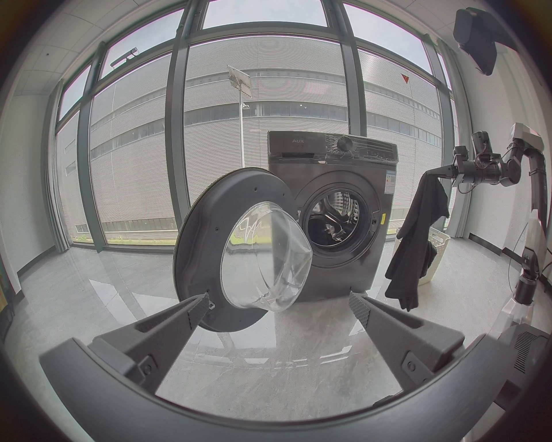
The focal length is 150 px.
[request] What's the depth to the open door at [241, 247]? Give it in cm.
[reply] Around 30.4 centimeters
[request] I'm wondering how far pixel [340, 352] is from the open door at [241, 247]. Give it in cm.
[reply] Around 62.7 centimeters
[request] What distance separates pixel [341, 341] from the camera? Give it in cm.
[reply] Around 51.9 centimeters
[request] Distance of pixel [363, 129] from the lens? Give it in cm.
[reply] Around 95.6 centimeters
[request] How far is pixel [409, 180] from me, looking through this camera? Give it in cm.
[reply] Around 121.2 centimeters
